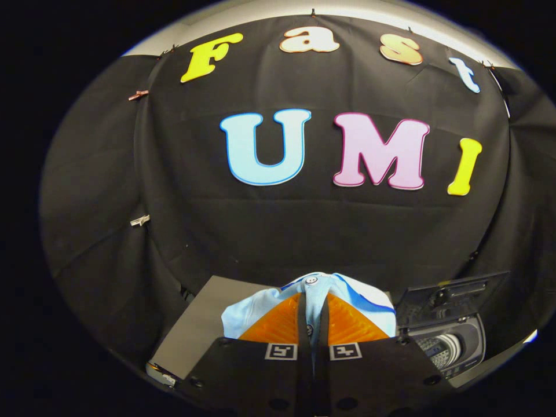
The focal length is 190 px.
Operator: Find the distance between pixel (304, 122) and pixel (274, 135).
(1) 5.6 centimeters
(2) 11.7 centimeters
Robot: (2)
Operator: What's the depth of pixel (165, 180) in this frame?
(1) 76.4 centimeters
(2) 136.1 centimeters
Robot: (1)
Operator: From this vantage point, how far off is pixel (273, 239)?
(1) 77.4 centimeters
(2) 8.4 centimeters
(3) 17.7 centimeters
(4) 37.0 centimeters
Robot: (1)
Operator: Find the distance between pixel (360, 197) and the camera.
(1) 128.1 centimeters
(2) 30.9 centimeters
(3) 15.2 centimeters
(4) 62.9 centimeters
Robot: (4)
